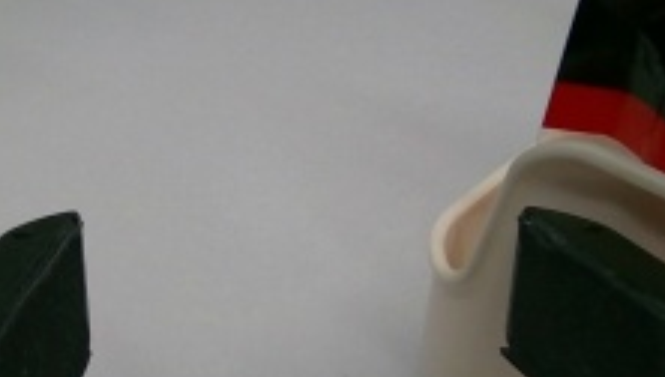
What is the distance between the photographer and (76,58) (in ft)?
1.021

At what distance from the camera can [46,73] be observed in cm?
29.8

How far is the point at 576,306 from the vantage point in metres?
0.083

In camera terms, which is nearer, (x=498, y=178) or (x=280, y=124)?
(x=498, y=178)

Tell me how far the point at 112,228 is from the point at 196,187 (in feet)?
0.120

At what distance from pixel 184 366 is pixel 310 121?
0.137 meters

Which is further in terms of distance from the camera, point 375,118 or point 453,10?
point 453,10

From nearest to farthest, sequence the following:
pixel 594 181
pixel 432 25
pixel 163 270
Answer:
pixel 594 181, pixel 163 270, pixel 432 25

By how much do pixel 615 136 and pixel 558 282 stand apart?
30 mm

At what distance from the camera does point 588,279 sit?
0.265 feet

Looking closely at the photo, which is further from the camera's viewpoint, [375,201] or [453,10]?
[453,10]

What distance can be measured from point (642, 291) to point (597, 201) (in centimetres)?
1.6

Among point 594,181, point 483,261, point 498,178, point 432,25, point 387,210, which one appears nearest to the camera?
point 594,181

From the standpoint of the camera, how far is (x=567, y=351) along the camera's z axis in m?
0.085

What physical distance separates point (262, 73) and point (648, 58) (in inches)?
9.12

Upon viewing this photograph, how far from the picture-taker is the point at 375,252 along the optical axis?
21.7 centimetres

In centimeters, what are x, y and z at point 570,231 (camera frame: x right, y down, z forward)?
(3.0, 0.6, 8.7)

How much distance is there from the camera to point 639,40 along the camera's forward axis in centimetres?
9.9

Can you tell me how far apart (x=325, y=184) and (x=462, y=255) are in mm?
103

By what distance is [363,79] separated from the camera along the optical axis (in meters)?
0.316

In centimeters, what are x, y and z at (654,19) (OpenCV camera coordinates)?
(4.4, -2.3, 9.7)

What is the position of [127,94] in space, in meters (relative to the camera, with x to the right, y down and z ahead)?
(-0.093, -0.043, 0.288)

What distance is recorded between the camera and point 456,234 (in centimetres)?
14.7
